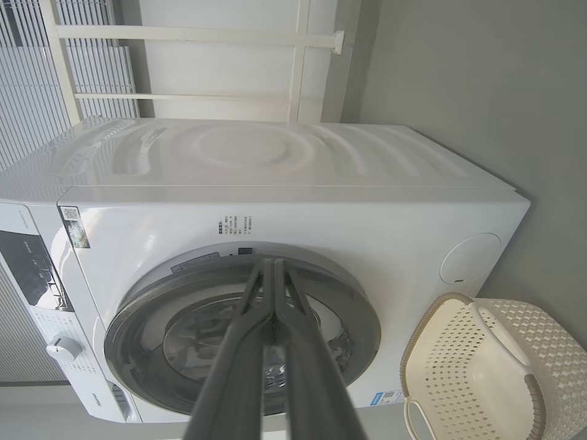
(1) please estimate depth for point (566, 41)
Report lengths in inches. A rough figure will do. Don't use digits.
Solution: Nineteen inches
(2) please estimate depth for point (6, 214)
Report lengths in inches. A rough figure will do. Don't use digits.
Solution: Fifteen inches
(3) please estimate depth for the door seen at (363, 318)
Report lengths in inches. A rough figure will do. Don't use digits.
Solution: Nineteen inches
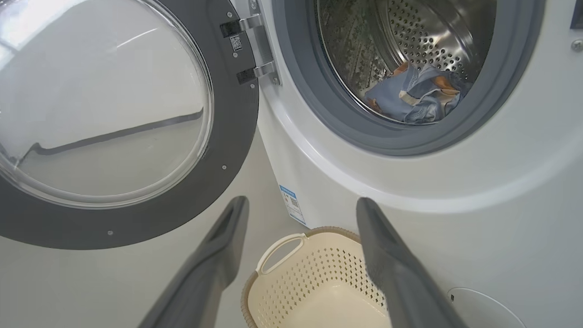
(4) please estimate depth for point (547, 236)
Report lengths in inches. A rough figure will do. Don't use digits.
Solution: Ten inches
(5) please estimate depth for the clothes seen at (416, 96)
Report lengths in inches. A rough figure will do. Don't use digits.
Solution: Sixteen inches
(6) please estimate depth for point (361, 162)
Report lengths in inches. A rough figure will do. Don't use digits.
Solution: Eighteen inches
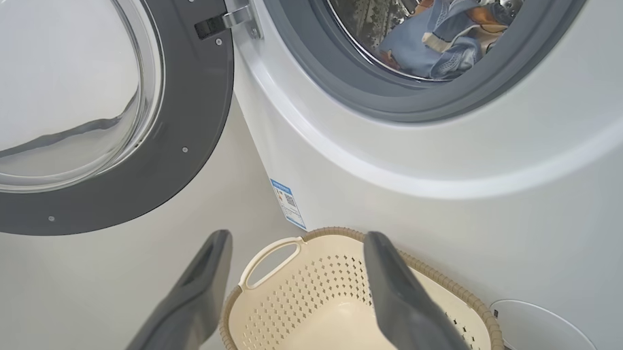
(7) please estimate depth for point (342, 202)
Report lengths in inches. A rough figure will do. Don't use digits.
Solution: Twenty inches
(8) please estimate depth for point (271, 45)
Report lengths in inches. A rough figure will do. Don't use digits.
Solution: Eighteen inches
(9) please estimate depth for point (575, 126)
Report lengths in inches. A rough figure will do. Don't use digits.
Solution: Ten inches
